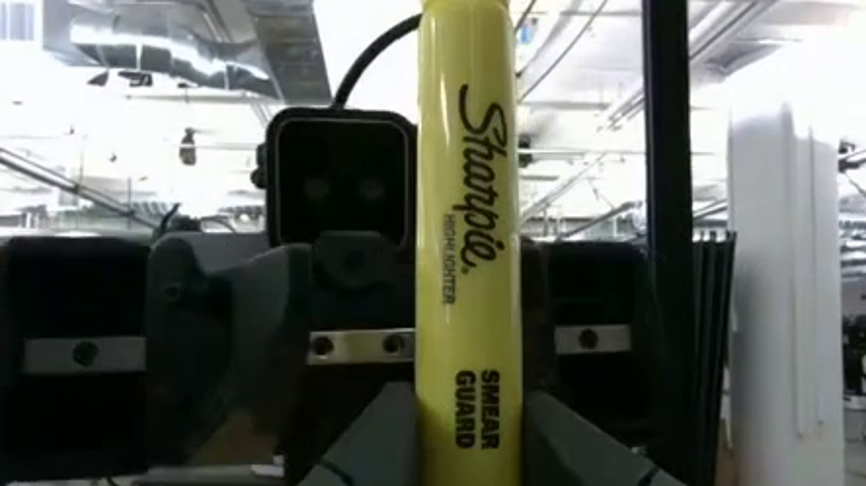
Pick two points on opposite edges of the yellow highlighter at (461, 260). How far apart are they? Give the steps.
True size ~ 1.7 cm
Edge pixels: (417, 261), (520, 260)
Size in the image = sqrt((520 - 417)**2 + (261 - 260)**2) = 103 px
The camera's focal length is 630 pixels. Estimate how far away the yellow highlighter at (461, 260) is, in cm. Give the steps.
Distance = focal length * true size / size in the image = 630 * 1.7 / 103 = 10.4 cm
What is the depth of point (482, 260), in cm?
9.9
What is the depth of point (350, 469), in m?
0.075
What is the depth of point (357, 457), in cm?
7.8
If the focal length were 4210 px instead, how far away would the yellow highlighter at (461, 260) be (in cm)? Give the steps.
Distance = focal length * true size / size in the image = 4210 * 1.7 / 103 = 69.5 cm
